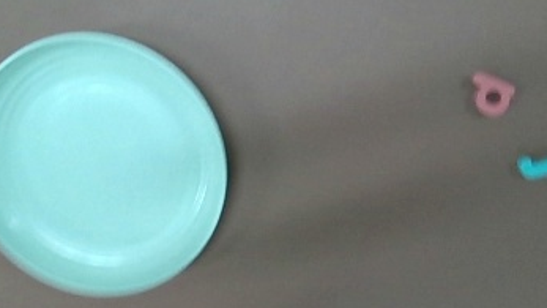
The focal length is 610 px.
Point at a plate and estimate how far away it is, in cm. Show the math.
Pixel: (95, 157)
Edges: (93, 33), (93, 294)
Span in pixels = 294 − 33 = 261 px
True span ≈ 19.7 cm
Depth = focal length × true span / span in pixels = 610 × 19.7 / 261 = 46.0 cm
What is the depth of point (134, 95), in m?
0.451
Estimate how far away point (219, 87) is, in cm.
45.1
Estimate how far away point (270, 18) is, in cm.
43.5
